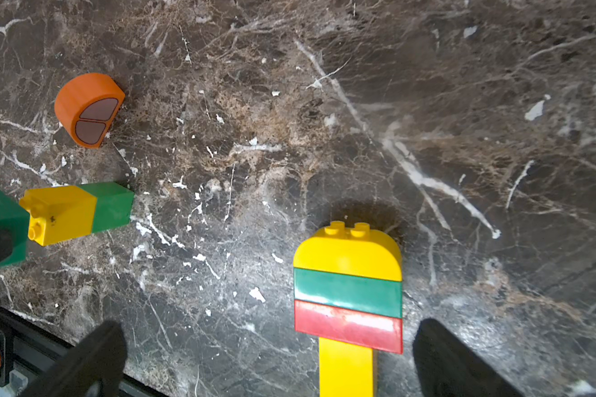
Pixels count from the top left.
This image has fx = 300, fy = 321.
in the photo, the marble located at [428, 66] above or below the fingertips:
above
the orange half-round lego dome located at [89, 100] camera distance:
26.9 cm
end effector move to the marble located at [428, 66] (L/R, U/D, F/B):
right: 9.6 cm, up: 5.4 cm and forward: 13.0 cm
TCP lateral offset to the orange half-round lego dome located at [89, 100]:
left: 16.3 cm
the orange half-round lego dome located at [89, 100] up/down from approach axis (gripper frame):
up: 1.4 cm
